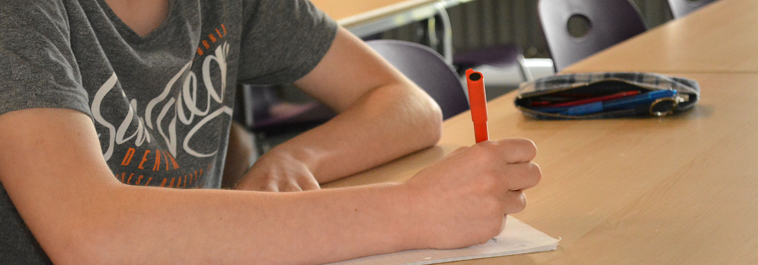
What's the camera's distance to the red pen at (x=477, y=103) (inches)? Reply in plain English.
In this image, the depth of the red pen at (x=477, y=103) is roughly 38.1in.
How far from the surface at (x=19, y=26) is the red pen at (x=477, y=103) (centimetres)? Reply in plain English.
The Euclidean distance from the red pen at (x=477, y=103) to the surface at (x=19, y=26) measures 44.6cm.
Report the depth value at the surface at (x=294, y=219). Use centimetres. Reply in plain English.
From the lens, the surface at (x=294, y=219) is about 94.5cm away.
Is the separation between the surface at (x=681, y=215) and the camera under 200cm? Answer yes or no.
Yes.
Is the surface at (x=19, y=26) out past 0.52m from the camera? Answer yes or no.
Yes.
